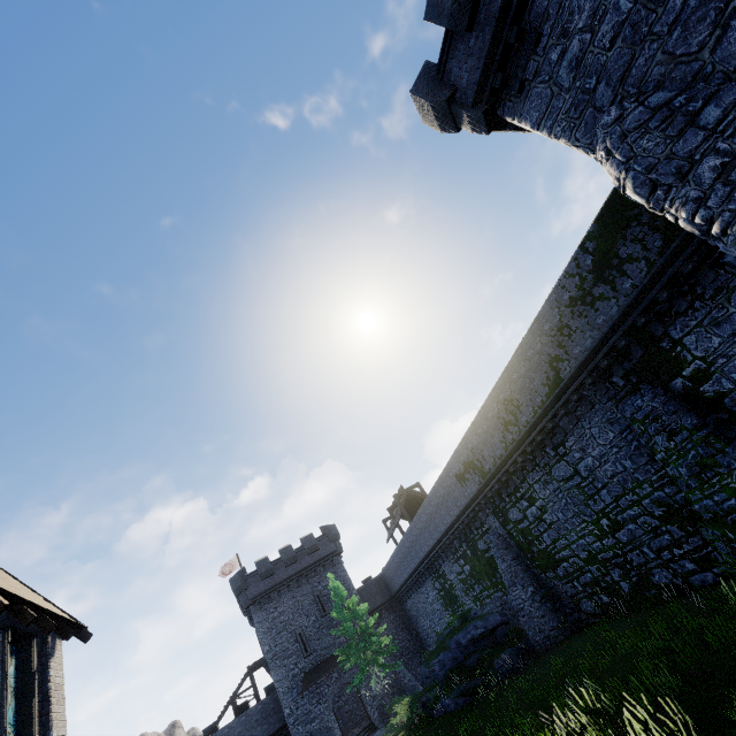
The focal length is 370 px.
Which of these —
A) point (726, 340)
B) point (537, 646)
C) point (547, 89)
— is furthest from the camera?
point (537, 646)

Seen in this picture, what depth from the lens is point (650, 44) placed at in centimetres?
796

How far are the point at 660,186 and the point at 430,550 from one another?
28.3 metres

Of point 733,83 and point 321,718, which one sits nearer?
point 733,83

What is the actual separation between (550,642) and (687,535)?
32.2 feet

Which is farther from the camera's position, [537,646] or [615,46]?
[537,646]

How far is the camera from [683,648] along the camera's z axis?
9.58 m

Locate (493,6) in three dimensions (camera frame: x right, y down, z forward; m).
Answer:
(3.45, -9.92, 10.09)

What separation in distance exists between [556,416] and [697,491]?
5823 millimetres

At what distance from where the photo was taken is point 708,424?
11.4 m

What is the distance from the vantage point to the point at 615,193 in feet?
38.0

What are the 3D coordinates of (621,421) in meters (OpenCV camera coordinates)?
(9.60, 2.03, 13.94)

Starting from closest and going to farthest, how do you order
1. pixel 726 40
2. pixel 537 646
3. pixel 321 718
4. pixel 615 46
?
pixel 726 40, pixel 615 46, pixel 537 646, pixel 321 718

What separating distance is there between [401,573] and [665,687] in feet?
101

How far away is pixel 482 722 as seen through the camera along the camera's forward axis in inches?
607

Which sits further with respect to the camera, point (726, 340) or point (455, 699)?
point (455, 699)

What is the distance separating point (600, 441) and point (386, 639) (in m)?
24.7

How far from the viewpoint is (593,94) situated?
359 inches

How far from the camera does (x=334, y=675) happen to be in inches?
1313

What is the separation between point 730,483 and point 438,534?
66.0ft

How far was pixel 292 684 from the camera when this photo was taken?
32.5 metres

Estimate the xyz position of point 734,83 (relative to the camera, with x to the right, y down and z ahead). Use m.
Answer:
(7.04, -5.47, 7.08)

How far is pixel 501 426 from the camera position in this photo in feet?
61.4
